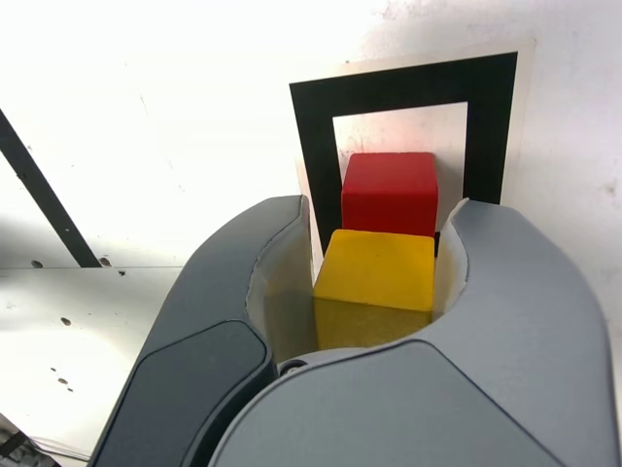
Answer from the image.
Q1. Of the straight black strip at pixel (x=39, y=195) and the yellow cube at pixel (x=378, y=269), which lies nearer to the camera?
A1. the yellow cube

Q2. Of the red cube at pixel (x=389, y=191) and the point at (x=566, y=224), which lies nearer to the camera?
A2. the red cube at pixel (x=389, y=191)

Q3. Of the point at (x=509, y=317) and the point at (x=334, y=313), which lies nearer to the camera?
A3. the point at (x=509, y=317)

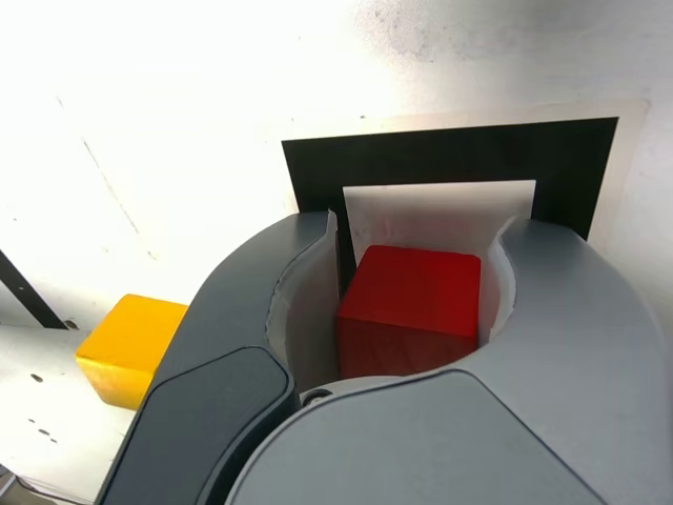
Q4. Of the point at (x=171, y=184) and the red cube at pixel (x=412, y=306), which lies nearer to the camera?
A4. the red cube at pixel (x=412, y=306)

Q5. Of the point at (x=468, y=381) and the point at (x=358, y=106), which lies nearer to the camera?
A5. the point at (x=468, y=381)

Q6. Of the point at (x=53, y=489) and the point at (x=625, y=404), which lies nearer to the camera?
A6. the point at (x=625, y=404)

